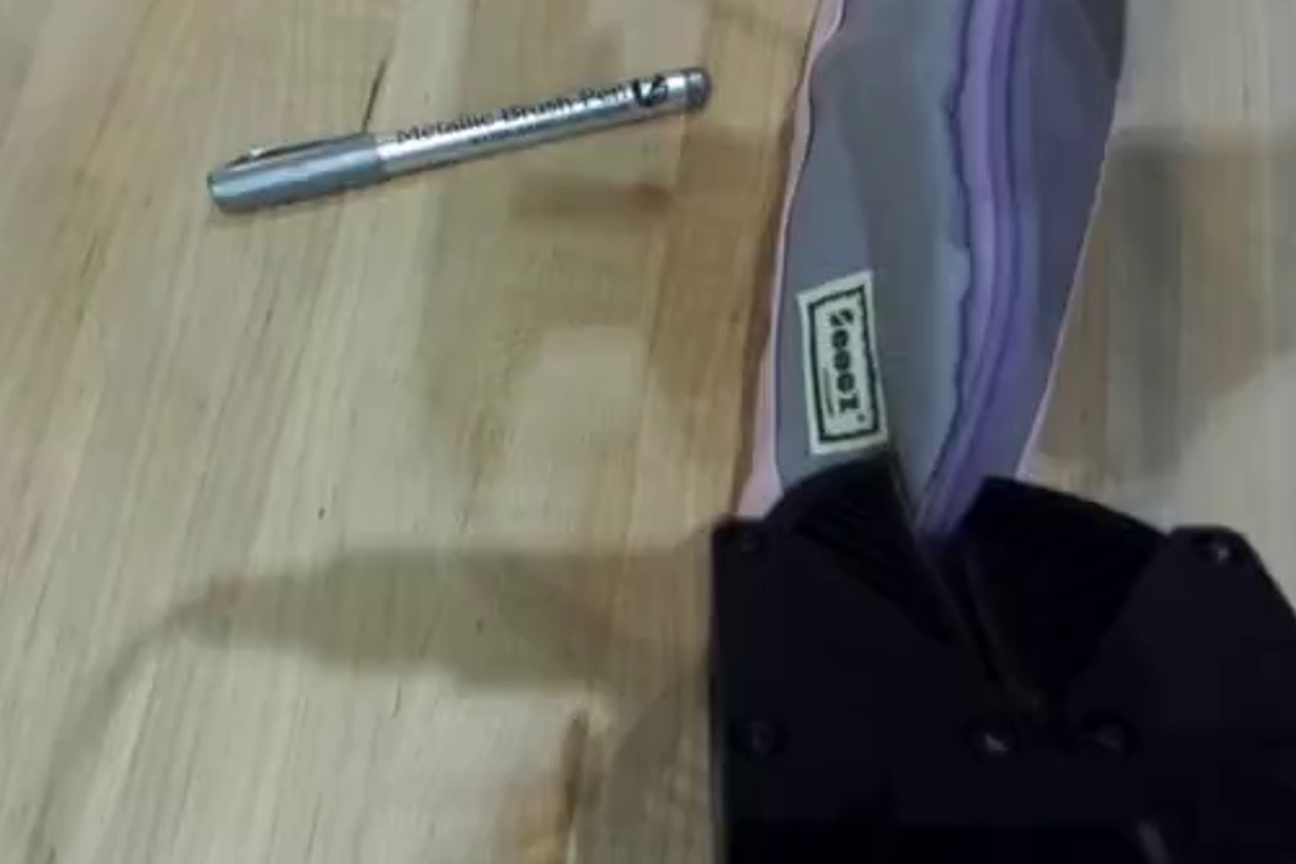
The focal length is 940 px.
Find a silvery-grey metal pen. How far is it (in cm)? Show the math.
Location: (461, 135)
Opposite edges: (208, 190), (711, 93)
Apparent span = sqrt((711 - 208)^2 + (190 - 93)^2) = 512 px
Physical span: about 14.4 cm
Depth = focal length * physical span / apparent span = 940 * 14.4 / 512 = 26.4 cm
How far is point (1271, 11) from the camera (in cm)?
32.7
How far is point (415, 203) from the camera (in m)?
0.27
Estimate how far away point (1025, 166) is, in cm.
18.1
